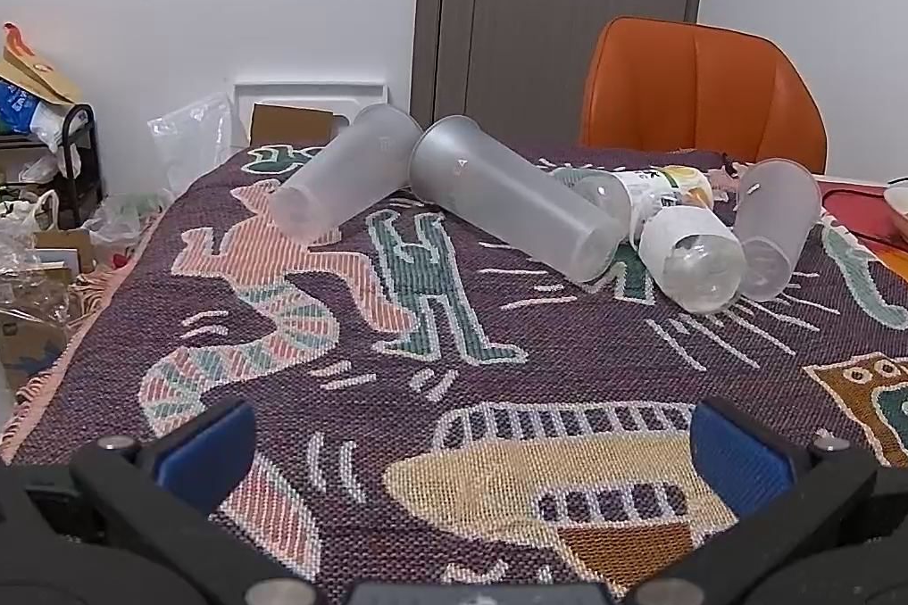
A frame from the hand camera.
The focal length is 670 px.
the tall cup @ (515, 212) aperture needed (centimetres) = 6.5
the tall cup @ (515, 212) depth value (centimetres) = 50.9
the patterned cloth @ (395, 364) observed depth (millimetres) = 382
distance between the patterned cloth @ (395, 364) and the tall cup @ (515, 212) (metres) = 0.176
